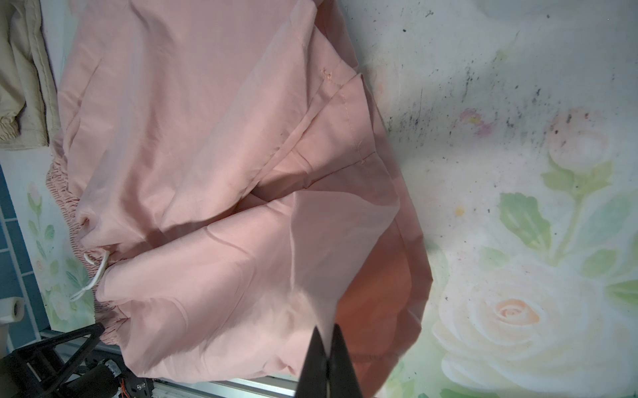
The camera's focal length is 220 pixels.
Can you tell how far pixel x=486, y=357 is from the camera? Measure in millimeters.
209
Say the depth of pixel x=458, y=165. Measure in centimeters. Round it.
19
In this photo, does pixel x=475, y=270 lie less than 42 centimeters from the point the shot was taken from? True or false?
True
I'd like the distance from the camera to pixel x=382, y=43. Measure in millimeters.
196
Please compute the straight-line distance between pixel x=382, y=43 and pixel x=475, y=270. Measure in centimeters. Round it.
20
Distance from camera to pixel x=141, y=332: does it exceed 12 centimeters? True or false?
True
